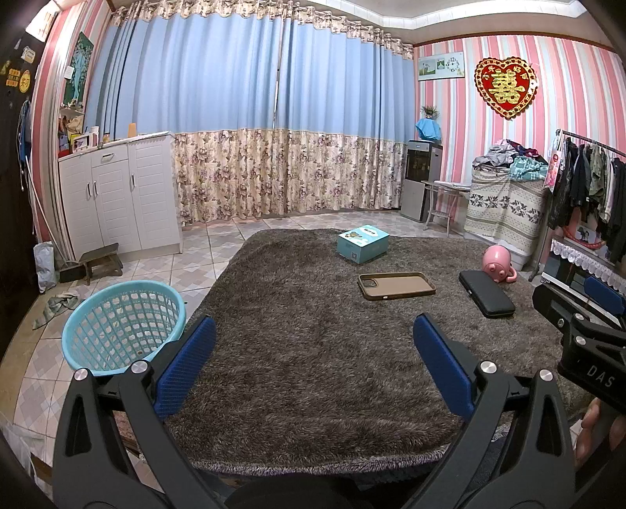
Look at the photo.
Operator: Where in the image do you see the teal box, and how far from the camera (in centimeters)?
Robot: (x=362, y=243), 50.5 centimeters
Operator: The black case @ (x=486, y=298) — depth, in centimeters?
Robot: Approximately 36.2 centimeters
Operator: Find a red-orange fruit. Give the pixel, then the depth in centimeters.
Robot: I can't find the red-orange fruit in this picture.
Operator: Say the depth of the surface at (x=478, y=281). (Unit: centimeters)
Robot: Approximately 41.8 centimeters
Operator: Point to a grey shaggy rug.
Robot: (x=305, y=352)
